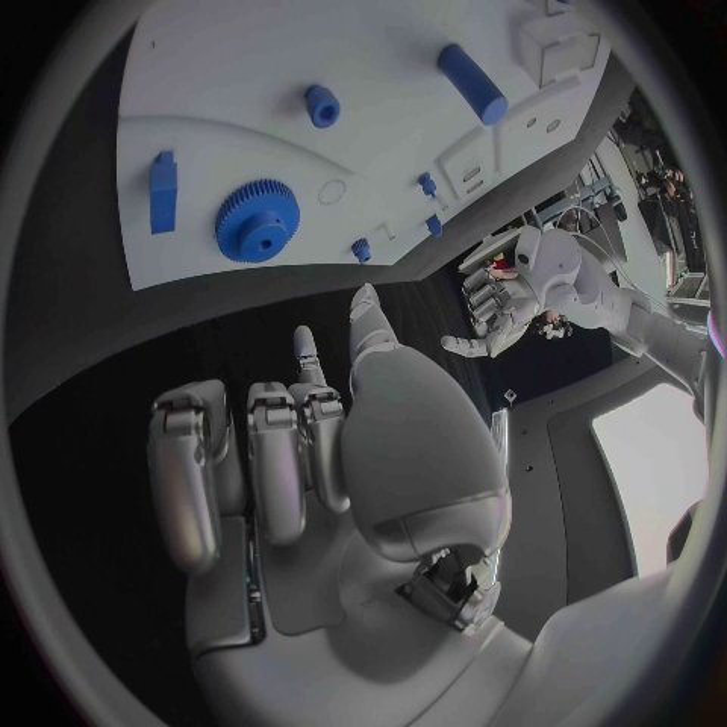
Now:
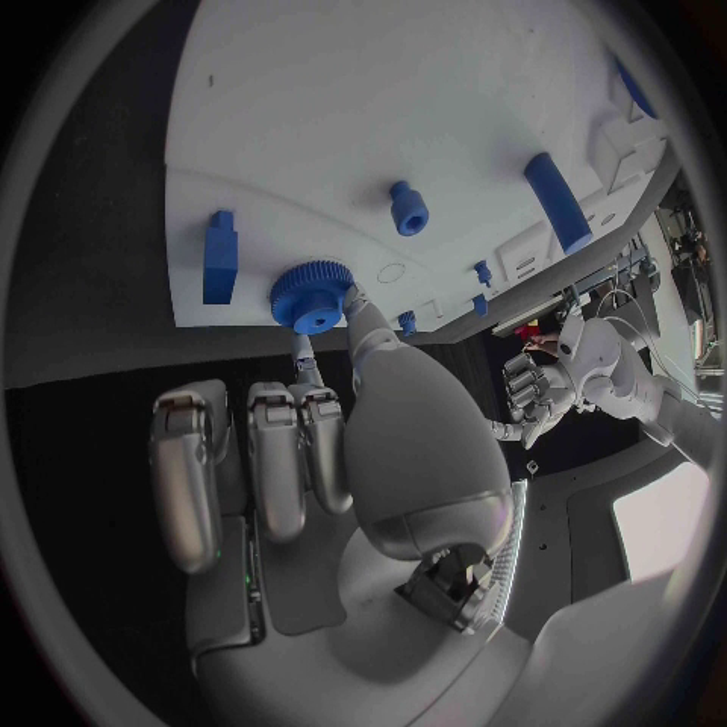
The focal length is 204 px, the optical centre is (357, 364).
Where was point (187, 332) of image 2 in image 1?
[145, 297]
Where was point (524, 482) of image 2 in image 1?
[504, 411]
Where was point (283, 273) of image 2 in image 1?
[224, 200]
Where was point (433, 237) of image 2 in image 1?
[365, 143]
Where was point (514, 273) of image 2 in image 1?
[462, 187]
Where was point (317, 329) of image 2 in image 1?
[266, 255]
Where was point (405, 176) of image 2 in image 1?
[317, 80]
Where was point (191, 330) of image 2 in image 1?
[149, 293]
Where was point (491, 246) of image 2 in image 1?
[430, 155]
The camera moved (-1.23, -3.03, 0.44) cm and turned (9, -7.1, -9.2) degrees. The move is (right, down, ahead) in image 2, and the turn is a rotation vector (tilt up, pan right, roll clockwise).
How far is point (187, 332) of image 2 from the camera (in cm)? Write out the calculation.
In image 1: (145, 297)
Lens distortion: too large to triangulate
Depth ≈ 13.3 cm
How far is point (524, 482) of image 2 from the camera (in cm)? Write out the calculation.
In image 1: (504, 411)
Lens distortion: too large to triangulate
Depth ≈ 207.9 cm
